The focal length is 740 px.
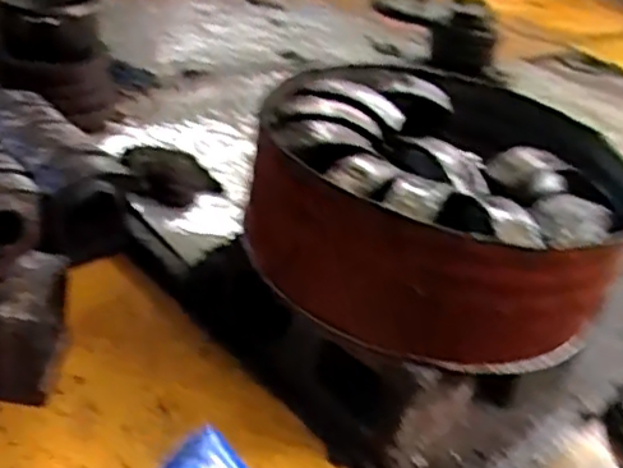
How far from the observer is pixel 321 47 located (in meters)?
2.705

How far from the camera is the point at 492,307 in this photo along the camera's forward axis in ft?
2.927

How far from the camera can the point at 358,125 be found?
105.9 centimetres

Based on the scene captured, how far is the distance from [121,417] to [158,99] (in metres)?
1.211

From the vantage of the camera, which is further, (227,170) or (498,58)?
(498,58)

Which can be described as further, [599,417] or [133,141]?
[133,141]

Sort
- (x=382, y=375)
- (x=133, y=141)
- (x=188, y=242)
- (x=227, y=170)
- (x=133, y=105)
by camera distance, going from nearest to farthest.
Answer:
(x=382, y=375)
(x=188, y=242)
(x=227, y=170)
(x=133, y=141)
(x=133, y=105)

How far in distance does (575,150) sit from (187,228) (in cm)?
78.3

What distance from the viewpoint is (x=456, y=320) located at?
3.033 ft

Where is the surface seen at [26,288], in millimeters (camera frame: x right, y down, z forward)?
(-395, 75, 1000)

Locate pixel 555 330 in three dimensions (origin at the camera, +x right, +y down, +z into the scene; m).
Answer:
(0.311, 0.123, 0.955)

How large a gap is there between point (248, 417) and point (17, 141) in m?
0.721

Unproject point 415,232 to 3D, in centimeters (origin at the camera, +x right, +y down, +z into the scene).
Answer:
(12.6, -0.2, 90.0)

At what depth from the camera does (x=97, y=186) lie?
4.278ft

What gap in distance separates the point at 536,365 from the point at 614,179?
0.896ft

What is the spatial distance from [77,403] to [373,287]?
470 mm

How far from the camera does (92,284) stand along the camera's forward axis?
4.142 feet

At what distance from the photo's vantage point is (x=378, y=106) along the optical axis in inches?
42.28

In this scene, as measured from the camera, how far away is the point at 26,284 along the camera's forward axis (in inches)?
39.46

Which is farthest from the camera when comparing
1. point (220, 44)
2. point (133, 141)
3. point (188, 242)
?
point (220, 44)

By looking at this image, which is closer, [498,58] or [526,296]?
[526,296]

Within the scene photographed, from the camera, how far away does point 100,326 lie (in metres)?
1.181

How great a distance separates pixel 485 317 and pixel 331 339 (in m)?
0.239
